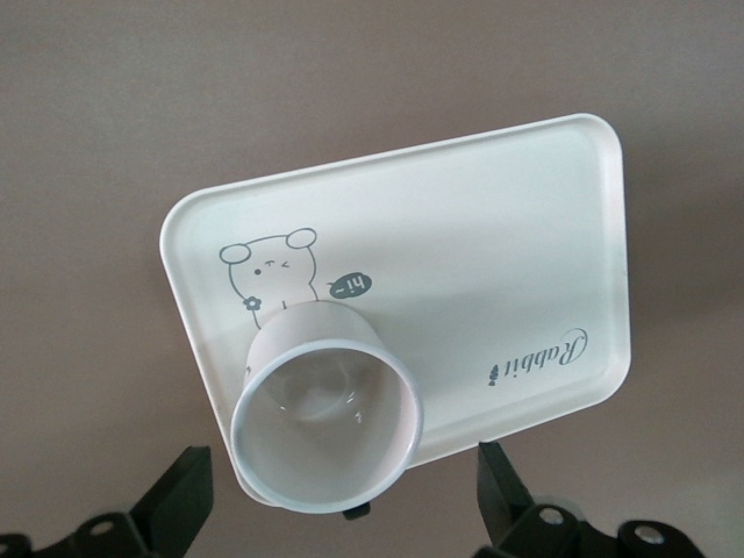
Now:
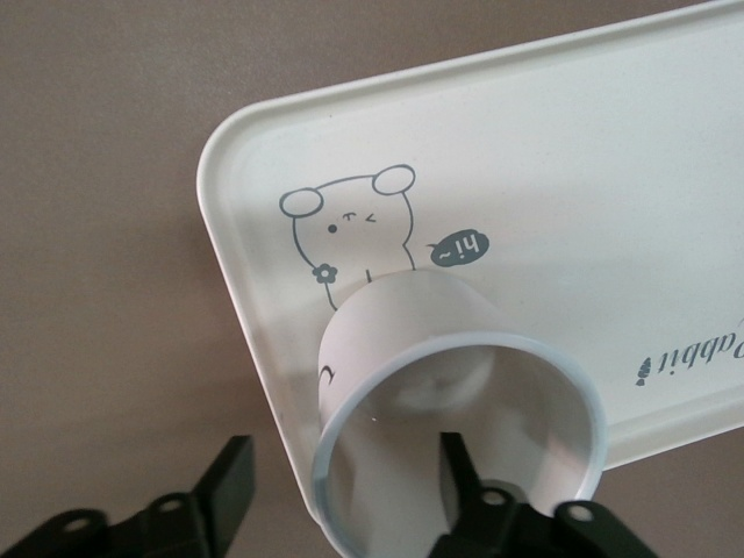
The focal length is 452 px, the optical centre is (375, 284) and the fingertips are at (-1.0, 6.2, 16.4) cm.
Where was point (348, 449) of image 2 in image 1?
[262, 425]
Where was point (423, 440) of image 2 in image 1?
[320, 424]
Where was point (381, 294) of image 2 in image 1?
[288, 316]
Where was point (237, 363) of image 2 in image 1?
[187, 369]
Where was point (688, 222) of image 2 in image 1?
[517, 267]
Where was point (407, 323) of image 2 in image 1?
[298, 334]
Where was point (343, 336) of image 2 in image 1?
[259, 345]
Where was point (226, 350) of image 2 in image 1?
[178, 359]
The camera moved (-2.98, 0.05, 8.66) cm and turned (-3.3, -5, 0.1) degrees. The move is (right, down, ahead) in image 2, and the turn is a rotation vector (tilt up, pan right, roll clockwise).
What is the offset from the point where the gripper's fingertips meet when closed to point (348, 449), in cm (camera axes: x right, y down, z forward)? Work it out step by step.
Match in image 1: (262, 425)
Lens distortion: small
With the camera's turn undone = (262, 425) rotated by (3.3, 5, -0.1) degrees = (305, 395)
Disparity in y = 395 - 449 = -54 px
Pixels from centre = 395 - 284 = 111 px
Depth = (focal length * move down - pixels from centre * move ahead) / disparity = (452 * 0.05 - 111 * 8.66) / (-54) = (22.6 - 961.26) / (-54) = -938.66 / (-54) = 17.4 cm
Right of the camera = (x - centre x) * depth / focal length = (348 - 375) * 17.4 / 452 = -1.0 cm
Down from the camera = (y - centre y) * depth / focal length = (449 - 284) * 17.4 / 452 = 6.4 cm
Offset = (right, down, depth) - fingertips = (-1.0, 6.4, 17.4) - (-1.0, 6.2, 16.4) = (0.0, 0.2, 1.0) cm
If I closed now, would that point be between the fingertips? maybe
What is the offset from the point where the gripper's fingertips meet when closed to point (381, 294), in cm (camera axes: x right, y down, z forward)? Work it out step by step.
Match in image 1: (288, 316)
Lens distortion: small
With the camera's turn undone = (288, 316) rotated by (3.3, 5, -0.1) degrees = (329, 290)
Disparity in x = 329 - 381 = -52 px
Pixels from centre = 329 - 375 = -46 px
Depth = (focal length * move right - pixels from centre * move ahead) / disparity = (452 * (-2.98) - (-46) * 8.66) / (-52) = (-1346.96 - (-398.36)) / (-52) = -948.6 / (-52) = 18.2 cm
Right of the camera = (x - centre x) * depth / focal length = (381 - 375) * 18.2 / 452 = 0.2 cm
Down from the camera = (y - centre y) * depth / focal length = (294 - 284) * 18.2 / 452 = 0.4 cm
Offset = (right, down, depth) - fingertips = (0.2, 0.4, 18.2) - (-1.0, 6.2, 16.4) = (1.2, -5.8, 1.8) cm
If I closed now, would that point be between the fingertips? no
